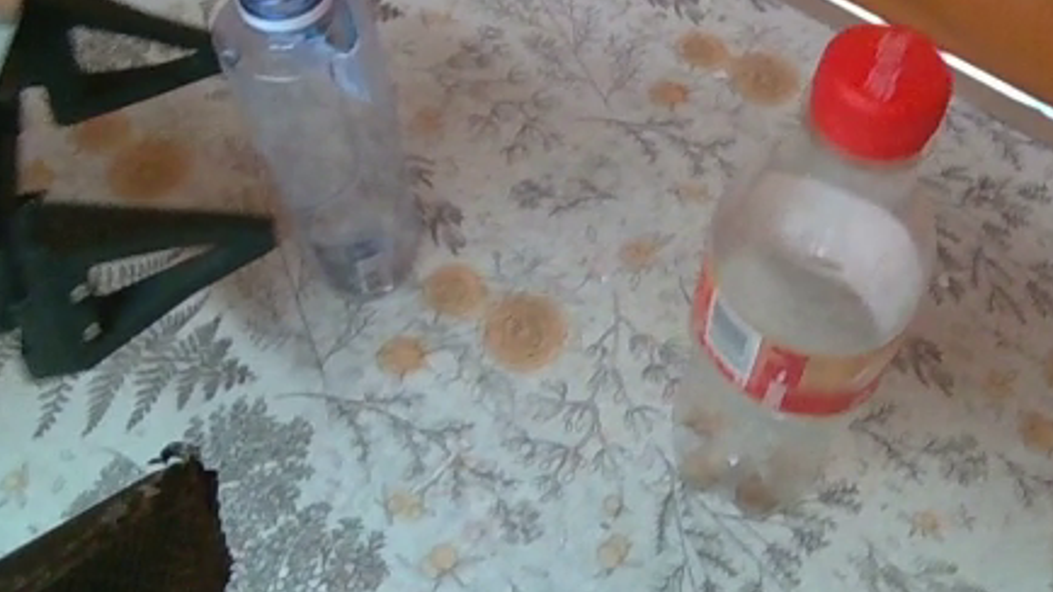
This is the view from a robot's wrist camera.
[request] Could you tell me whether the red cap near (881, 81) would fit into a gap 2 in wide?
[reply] yes
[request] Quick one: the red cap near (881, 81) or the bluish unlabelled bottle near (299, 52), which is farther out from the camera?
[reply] The more distant is the bluish unlabelled bottle.
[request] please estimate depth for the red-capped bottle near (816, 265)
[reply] Looks like 24.3 cm.
